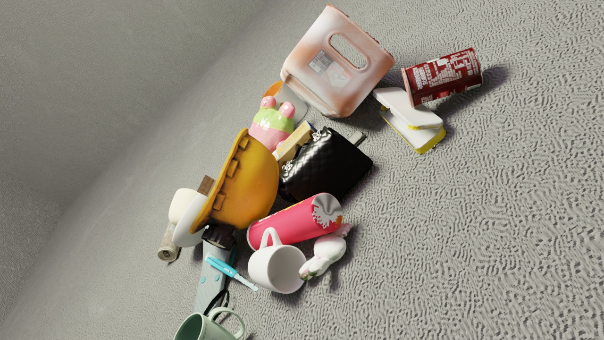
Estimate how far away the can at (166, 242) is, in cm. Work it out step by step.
Opposite edges: (174, 225), (162, 261)
True span ≈ 10.7 cm
Span in the image = sqrt((174 - 162)^2 + (261 - 225)^2) = 38 px
Focal length ≈ 430 px
Depth = focal length * true span / span in the image = 430 * 10.7 / 38 = 121.1 cm
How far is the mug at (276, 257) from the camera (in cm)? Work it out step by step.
Opposite edges: (251, 254), (304, 282)
True span ≈ 10.5 cm
Span in the image = sqrt((304 - 251)^2 + (282 - 254)^2) = 60 px
Depth = focal length * true span / span in the image = 430 * 10.5 / 60 = 75.2 cm
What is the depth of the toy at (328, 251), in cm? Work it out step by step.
Opposite edges: (298, 272), (352, 226)
True span ≈ 11.9 cm
Span in the image = sqrt((352 - 298)^2 + (272 - 226)^2) = 71 px
Depth = focal length * true span / span in the image = 430 * 11.9 / 71 = 72.1 cm
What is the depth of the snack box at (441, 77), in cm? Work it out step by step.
Opposite edges: (405, 88), (480, 65)
True span ≈ 13.5 cm
Span in the image = sqrt((480 - 405)^2 + (88 - 65)^2) = 78 px
Depth = focal length * true span / span in the image = 430 * 13.5 / 78 = 74.4 cm
